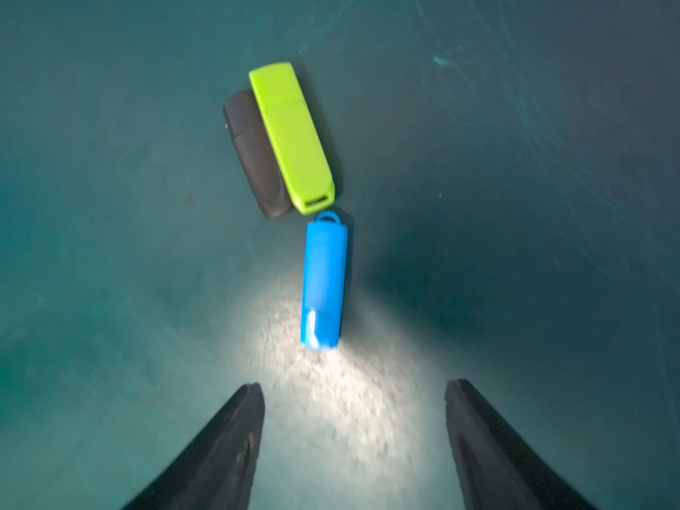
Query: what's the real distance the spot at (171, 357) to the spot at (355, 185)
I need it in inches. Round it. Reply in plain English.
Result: Roughly 5 in in a straight line.
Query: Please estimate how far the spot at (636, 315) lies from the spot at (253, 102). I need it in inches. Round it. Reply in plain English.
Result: About 7 in.
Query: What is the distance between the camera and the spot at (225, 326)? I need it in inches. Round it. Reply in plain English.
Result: Close to 6 in.
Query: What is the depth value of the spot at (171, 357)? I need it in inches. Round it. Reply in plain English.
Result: 6 in, roughly.
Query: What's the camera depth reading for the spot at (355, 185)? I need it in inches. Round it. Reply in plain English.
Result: The depth is 5 in.
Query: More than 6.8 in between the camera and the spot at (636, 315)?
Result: No
